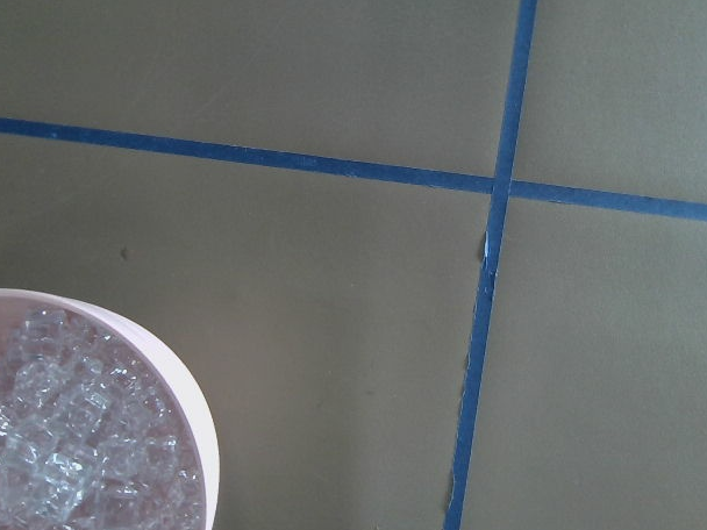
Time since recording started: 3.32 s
Query: What's the distance between the bowl seen at (207,456) and the surface at (2,320)? Tell me briefly.
Result: Estimated: 0.140 m.
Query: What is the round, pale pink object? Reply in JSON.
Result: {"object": "bowl"}
Query: The surface at (638,236) — depth? Tell me briefly.
Result: 0.327 m or so.
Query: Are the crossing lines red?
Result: No, the crossing lines are blue.
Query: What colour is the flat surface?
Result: The flat surface is greyish brown.
Query: Can you tell how far the surface at (2,320) is from the camera? Tell me briefly.
Result: Estimated at 0.297 m.
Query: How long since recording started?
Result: 3.32 s
Query: So how far away from us is the bowl seen at (207,456) in this picture? Tell me briefly.
Result: Depth: 0.266 m.
